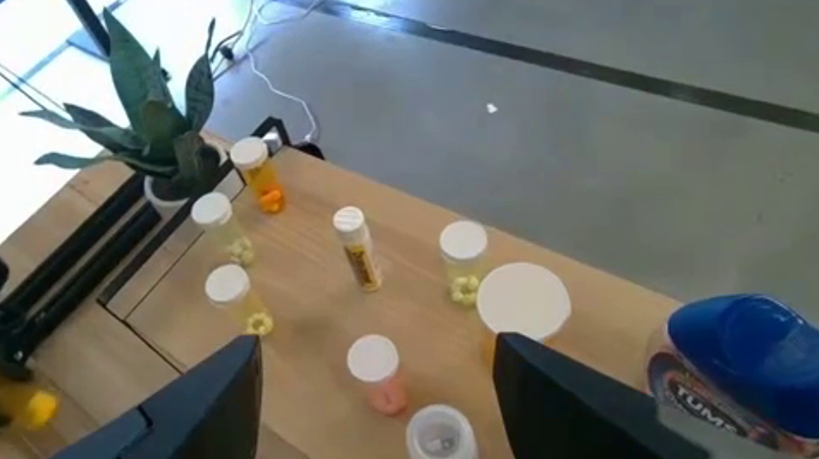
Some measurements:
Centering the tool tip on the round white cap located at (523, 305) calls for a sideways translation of nine centimetres right.
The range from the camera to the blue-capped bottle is twenty-two centimetres.
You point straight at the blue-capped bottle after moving fifteen centimetres right and six centimetres down.
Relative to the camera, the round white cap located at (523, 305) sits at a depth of twenty-eight centimetres.
